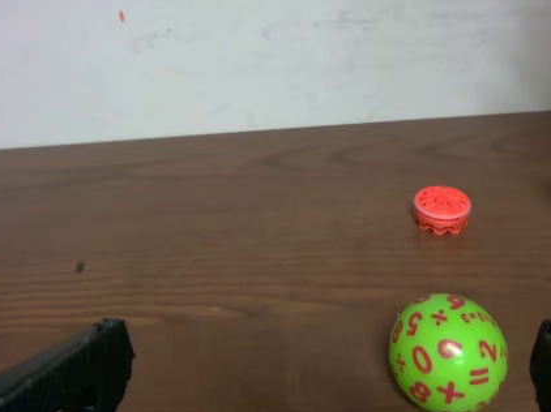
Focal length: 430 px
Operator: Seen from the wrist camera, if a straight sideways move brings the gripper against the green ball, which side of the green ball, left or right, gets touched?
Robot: left
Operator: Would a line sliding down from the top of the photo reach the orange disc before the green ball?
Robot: yes
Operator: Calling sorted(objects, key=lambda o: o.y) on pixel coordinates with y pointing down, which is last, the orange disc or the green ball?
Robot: the green ball
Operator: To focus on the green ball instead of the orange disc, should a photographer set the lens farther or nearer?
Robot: nearer
